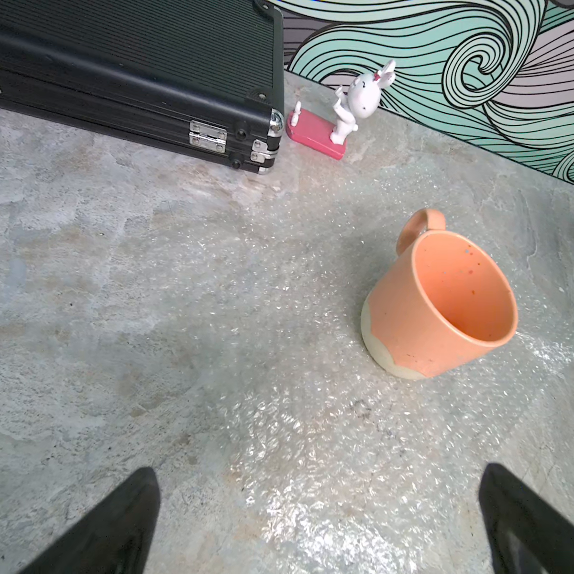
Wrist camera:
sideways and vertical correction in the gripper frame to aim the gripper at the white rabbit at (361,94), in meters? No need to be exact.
You'd move 0.04 m to the right and 0.11 m up.
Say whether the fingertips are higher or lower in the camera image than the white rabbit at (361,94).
The fingertips are lower in the camera image.
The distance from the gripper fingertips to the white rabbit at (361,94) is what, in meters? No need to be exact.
My estimate: 0.34 m.
